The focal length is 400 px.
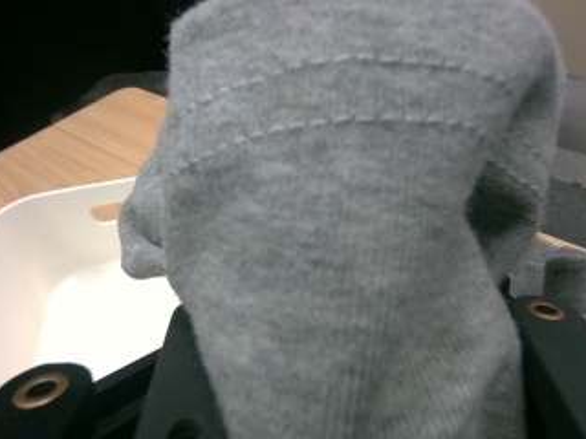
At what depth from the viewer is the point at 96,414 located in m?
0.07

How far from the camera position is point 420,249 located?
50 mm

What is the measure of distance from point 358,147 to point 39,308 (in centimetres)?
40.3

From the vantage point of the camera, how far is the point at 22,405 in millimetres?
61

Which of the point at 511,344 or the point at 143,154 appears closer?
the point at 511,344

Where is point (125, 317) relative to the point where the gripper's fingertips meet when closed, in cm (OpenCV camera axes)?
(-16.2, 7.9, 24.5)

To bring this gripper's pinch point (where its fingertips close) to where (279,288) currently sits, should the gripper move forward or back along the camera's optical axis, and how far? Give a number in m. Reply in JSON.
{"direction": "back", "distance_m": 0.060}

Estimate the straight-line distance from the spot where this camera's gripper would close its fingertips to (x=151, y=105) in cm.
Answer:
57.5

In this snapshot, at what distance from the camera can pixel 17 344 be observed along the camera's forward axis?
32.8 centimetres

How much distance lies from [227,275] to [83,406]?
32 millimetres

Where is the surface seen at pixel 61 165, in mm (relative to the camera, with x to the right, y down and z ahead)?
(-290, -68, 516)

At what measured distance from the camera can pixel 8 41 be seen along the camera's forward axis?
130.8cm

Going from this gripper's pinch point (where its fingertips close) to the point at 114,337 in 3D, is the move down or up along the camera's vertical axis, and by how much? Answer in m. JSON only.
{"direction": "down", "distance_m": 0.093}

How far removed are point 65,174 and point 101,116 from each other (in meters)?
0.13

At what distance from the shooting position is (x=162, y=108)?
1.966 ft

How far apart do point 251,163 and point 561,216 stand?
1396 millimetres

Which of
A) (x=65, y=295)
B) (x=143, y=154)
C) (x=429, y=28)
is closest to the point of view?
(x=429, y=28)

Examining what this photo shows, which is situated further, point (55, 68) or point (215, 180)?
point (55, 68)

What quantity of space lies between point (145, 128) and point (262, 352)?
56.5 centimetres

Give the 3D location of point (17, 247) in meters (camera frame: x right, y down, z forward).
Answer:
(-0.225, 0.023, 0.338)

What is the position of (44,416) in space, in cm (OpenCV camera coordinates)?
(-3.5, 2.8, 5.9)

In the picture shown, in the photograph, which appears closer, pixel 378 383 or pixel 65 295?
pixel 378 383

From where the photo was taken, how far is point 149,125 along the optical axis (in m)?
0.57

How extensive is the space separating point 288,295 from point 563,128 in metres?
1.81

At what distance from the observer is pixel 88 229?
0.37 metres

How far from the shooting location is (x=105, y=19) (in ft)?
4.70

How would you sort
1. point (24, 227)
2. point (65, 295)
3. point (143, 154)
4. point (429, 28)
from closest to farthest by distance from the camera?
point (429, 28) < point (24, 227) < point (65, 295) < point (143, 154)
